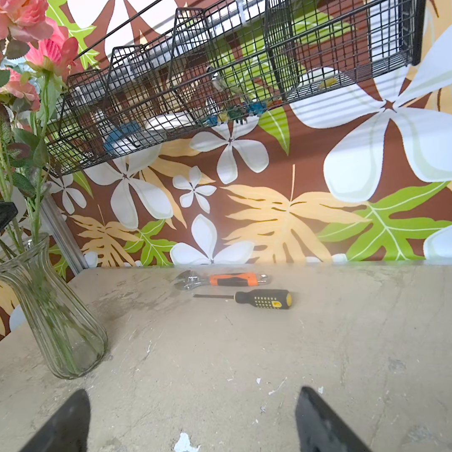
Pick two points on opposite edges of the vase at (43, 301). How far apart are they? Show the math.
Real size ≈ 21.1 cm
Edge pixels: (16, 256), (87, 372)
Apparent size = √((87 - 16)² + (372 - 256)²) = 136 px
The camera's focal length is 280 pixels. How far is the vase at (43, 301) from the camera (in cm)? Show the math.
Depth = focal length × real size / apparent size = 280 × 21.1 / 136 = 43.4 cm
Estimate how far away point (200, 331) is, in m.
0.462
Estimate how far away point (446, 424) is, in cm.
25.3
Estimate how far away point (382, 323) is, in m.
0.360
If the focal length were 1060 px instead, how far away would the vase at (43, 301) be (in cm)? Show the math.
Depth = focal length × real size / apparent size = 1060 × 21.1 / 136 = 164.5 cm
